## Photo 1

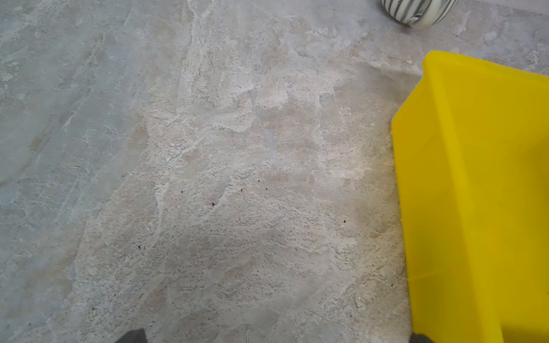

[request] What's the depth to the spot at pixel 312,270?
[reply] approximately 20.2cm
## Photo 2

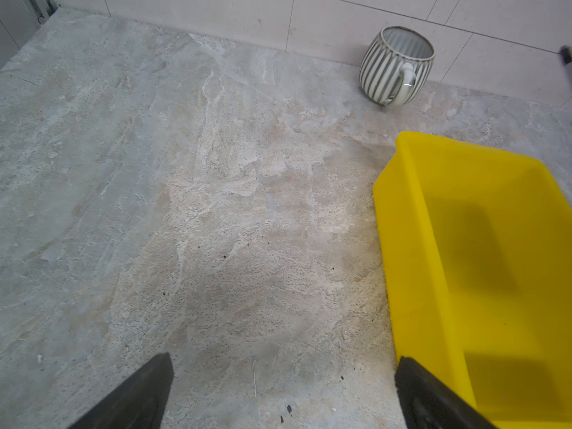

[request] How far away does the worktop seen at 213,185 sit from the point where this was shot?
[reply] approximately 25.8cm
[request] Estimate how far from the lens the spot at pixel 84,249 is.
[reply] approximately 20.8cm
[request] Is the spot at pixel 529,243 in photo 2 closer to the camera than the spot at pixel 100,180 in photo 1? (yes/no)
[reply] no
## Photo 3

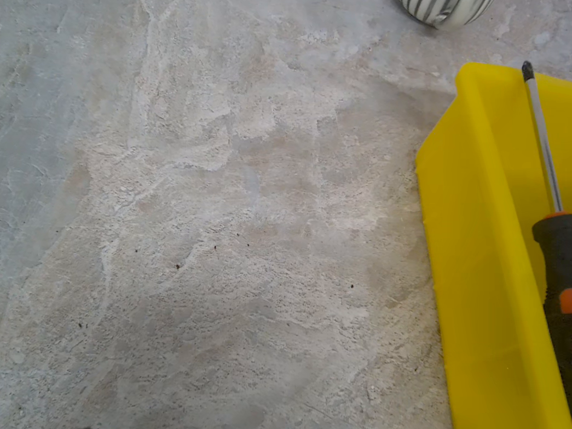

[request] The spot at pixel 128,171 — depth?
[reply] approximately 23.2cm
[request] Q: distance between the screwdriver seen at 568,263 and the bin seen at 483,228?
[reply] approximately 5.5cm
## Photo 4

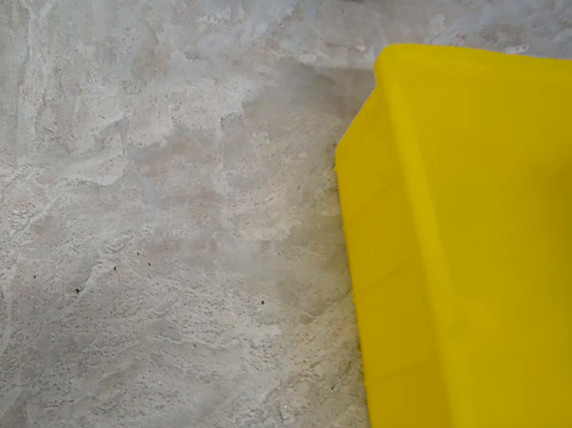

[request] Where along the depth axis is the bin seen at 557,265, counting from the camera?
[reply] approximately 34.0cm
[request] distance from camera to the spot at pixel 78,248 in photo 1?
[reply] approximately 18.8cm
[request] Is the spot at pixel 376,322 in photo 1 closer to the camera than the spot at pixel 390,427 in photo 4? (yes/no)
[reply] yes
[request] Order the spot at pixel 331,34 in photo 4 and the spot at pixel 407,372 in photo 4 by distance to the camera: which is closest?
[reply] the spot at pixel 407,372 in photo 4
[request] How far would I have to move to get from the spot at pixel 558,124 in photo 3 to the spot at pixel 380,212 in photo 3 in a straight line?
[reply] approximately 14.1cm
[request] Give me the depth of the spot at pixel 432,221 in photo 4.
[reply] approximately 23.1cm
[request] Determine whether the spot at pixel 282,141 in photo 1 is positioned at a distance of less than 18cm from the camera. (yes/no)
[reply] no
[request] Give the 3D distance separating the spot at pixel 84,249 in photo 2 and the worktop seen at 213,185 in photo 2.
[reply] approximately 12.1cm
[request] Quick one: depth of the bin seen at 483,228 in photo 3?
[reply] approximately 19.0cm
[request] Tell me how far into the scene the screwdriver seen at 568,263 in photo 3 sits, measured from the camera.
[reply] approximately 20.1cm
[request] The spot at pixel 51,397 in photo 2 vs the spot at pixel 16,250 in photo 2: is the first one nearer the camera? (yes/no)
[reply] yes
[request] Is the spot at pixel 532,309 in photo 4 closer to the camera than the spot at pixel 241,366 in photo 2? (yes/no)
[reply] no
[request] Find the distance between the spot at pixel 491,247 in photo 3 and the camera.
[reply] approximately 18.3cm
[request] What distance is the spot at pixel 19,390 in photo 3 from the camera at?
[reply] approximately 16.9cm
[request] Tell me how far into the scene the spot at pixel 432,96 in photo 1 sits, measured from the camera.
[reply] approximately 21.0cm
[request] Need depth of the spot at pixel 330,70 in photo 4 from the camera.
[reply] approximately 35.9cm
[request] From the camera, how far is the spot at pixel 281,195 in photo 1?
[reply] approximately 22.4cm
